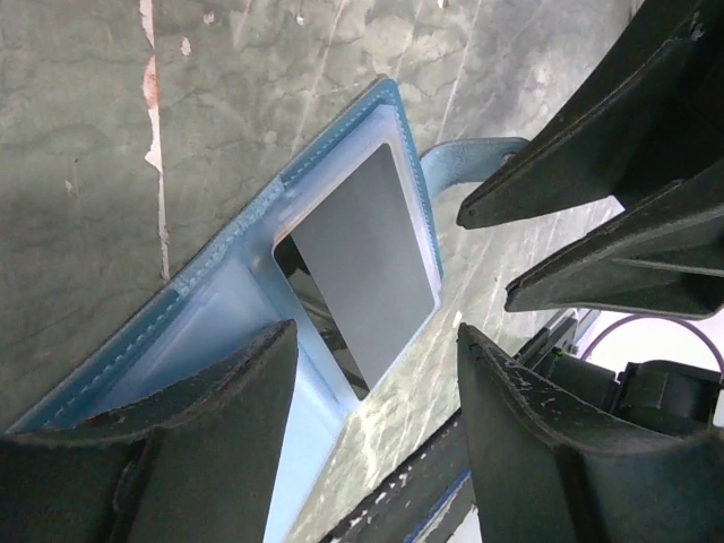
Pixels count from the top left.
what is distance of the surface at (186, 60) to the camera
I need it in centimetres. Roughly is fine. 11 centimetres
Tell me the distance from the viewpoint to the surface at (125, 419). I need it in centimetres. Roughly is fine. 8 centimetres
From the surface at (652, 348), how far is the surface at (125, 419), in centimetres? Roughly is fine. 73 centimetres
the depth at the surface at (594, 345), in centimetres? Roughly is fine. 62 centimetres
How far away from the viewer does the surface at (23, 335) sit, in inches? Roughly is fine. 4 inches
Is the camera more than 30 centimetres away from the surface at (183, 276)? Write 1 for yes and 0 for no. 0
